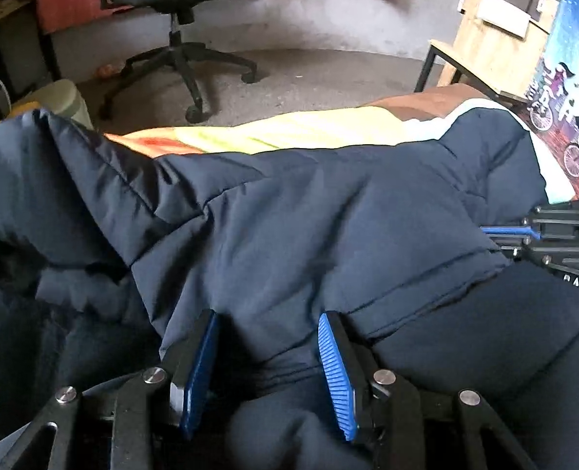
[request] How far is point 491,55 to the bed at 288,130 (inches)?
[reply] 47.0 inches
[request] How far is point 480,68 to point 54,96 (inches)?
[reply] 47.7 inches
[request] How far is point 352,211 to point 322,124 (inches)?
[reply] 6.4 inches
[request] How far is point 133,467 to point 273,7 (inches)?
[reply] 66.9 inches
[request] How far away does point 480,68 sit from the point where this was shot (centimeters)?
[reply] 72.5 centimeters
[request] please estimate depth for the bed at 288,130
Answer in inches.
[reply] 10.1 inches
